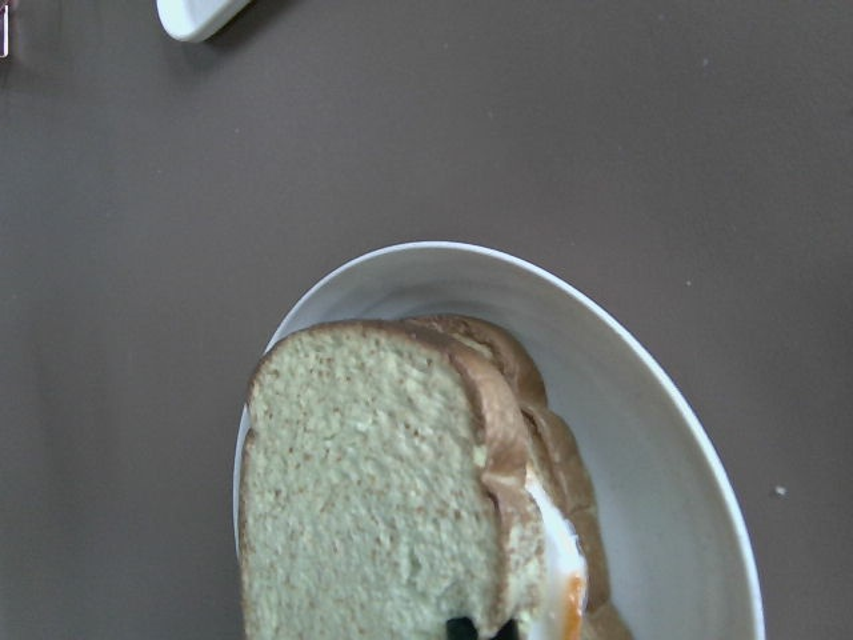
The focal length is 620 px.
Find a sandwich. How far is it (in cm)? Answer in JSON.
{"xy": [419, 500], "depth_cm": 14.5}
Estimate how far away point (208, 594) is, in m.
0.329
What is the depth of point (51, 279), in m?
0.461
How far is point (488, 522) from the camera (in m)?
0.132
